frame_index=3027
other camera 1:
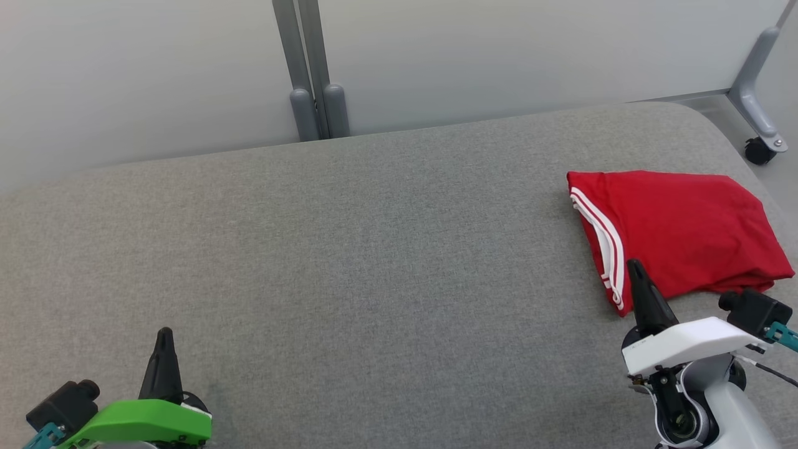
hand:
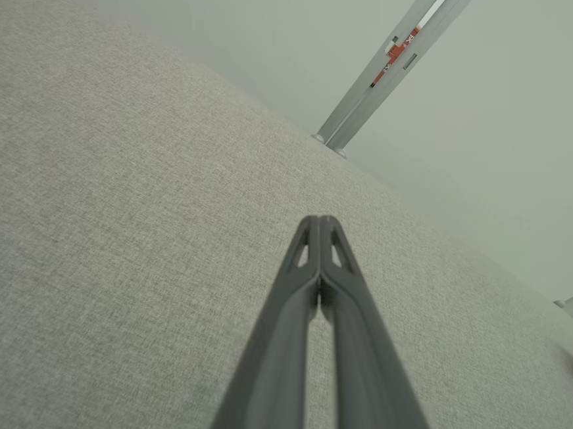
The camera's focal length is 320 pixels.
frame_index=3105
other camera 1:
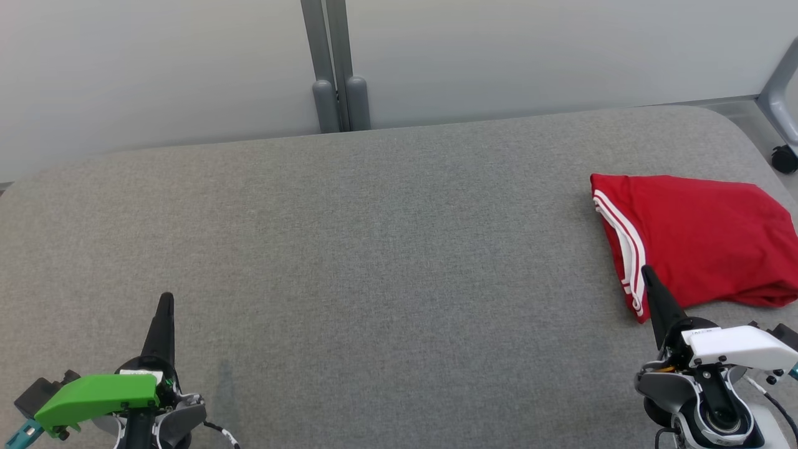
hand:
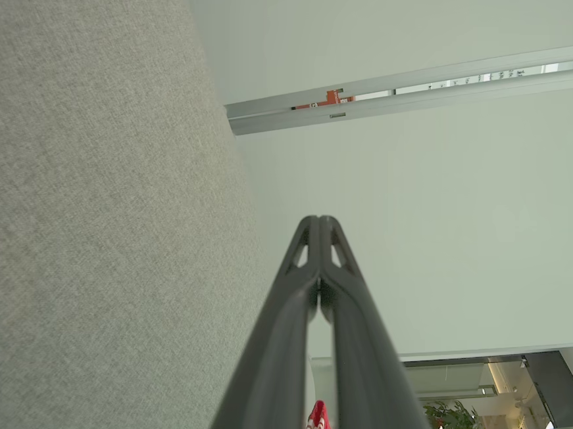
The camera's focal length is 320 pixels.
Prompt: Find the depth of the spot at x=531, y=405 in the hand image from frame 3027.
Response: 28.9 cm.

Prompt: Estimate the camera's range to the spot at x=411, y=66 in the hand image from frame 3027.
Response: 64.1 cm.

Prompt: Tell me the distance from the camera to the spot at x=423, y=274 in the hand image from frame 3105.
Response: 90.7 cm.

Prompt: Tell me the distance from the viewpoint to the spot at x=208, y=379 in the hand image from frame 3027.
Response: 16.6 cm.

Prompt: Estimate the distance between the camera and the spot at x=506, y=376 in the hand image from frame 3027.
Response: 29.4 cm.

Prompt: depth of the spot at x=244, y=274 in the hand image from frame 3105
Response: 37.2 cm.

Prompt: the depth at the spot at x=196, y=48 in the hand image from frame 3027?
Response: 67.4 cm.

